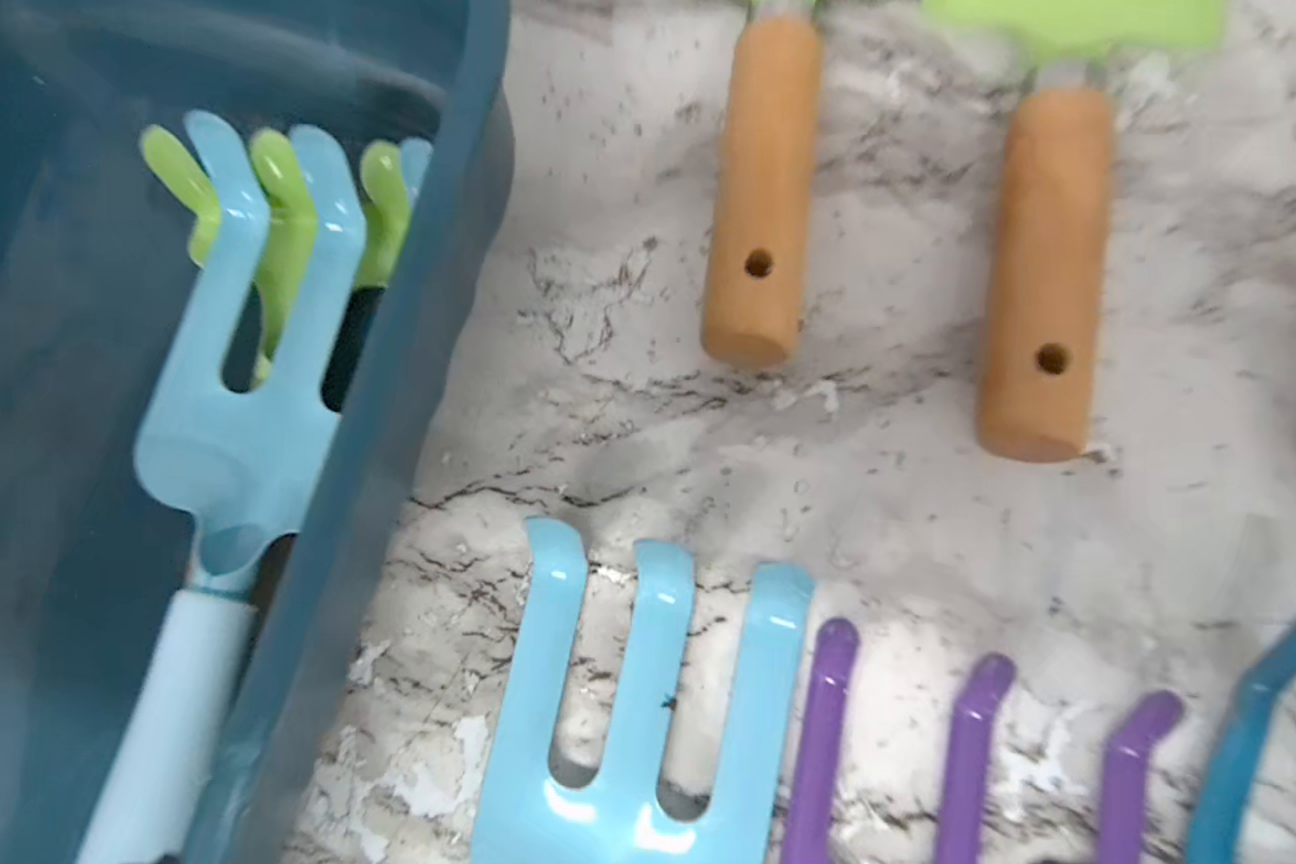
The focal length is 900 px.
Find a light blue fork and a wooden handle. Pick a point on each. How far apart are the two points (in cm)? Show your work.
Light blue fork: at (227, 452), depth: about 20.6 cm
Wooden handle: at (770, 142), depth: about 21.1 cm
Offset in the image plane: about 14.3 cm
Depth offset = 21.1 - 20.6 = 0.5 cm
Total distance = sqrt(offset in the image plane^2 + depth offset^2) = sqrt(14.3^2 + 0.5^2) = 14.3 cm
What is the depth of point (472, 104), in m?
0.174
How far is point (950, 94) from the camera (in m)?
0.231
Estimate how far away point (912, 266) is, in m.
0.224
